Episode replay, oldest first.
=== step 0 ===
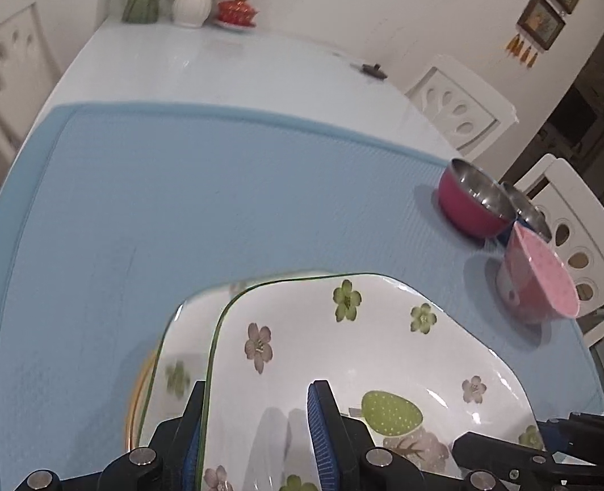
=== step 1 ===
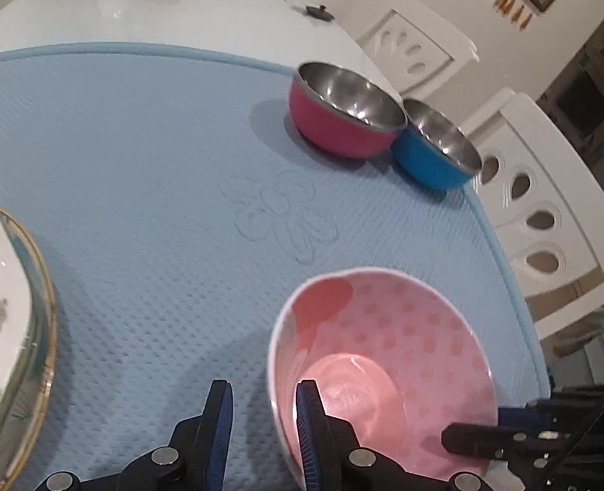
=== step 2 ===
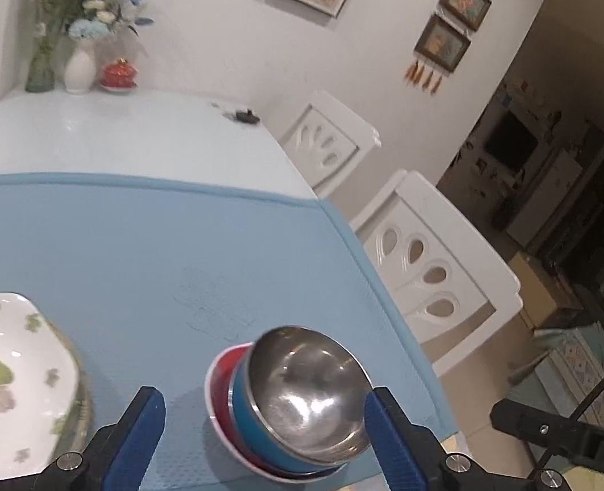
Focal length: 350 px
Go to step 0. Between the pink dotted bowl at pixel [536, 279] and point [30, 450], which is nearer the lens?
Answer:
point [30, 450]
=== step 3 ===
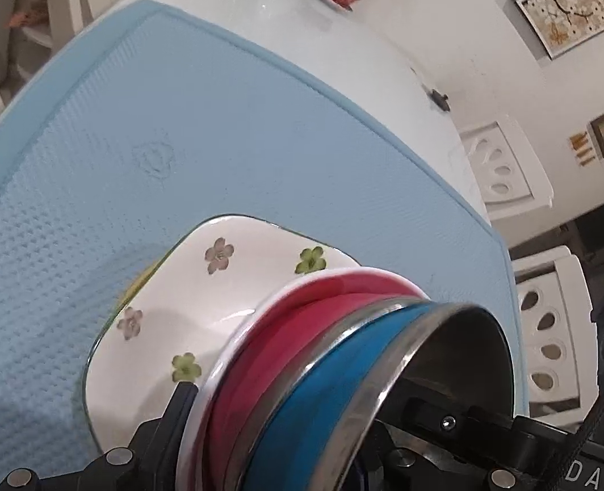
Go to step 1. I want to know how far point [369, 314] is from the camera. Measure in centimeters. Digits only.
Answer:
17.6
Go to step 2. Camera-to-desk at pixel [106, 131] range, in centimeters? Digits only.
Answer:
62.5
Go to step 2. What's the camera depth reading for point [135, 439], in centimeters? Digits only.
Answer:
6.8
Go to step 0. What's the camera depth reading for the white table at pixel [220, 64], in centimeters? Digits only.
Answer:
55.6
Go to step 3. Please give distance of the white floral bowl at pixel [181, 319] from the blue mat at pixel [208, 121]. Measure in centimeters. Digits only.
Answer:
17.6
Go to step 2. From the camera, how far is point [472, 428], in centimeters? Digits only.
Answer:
149.5
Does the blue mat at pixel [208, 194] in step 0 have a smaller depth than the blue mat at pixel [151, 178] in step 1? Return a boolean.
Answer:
false
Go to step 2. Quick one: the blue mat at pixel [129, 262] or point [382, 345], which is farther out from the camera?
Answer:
point [382, 345]
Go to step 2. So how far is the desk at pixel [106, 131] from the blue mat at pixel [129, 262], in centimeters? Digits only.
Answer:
41.6
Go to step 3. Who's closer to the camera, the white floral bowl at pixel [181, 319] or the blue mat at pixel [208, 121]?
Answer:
white floral bowl
